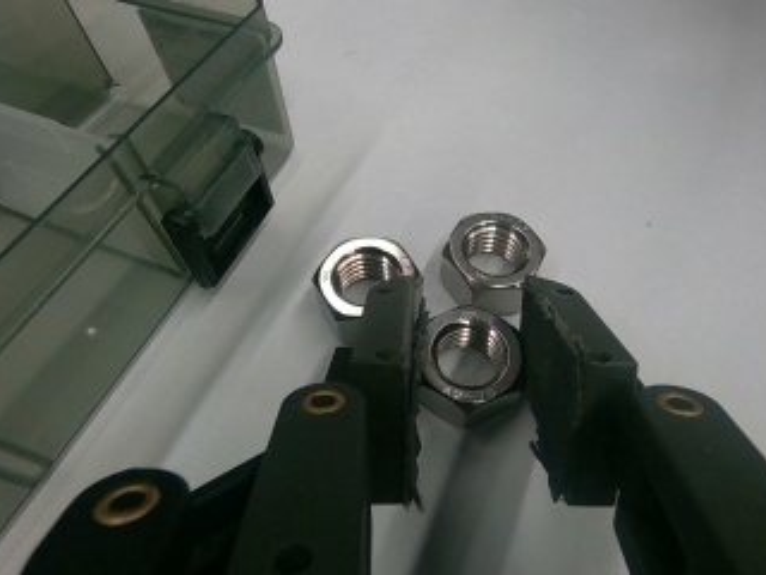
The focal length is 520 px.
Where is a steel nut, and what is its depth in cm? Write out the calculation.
Position in the image: (372, 259)
Opposite edges: (327, 313), (392, 243)
Span in the image = sqrt((392 - 327)^2 + (313 - 243)^2) = 96 px
Actual span ≈ 2.0 cm
Depth = focal length * actual span / span in the image = 520 * 2.0 / 96 = 10.8 cm
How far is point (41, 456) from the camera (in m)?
0.096
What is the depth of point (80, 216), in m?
0.083
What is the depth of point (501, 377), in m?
0.091
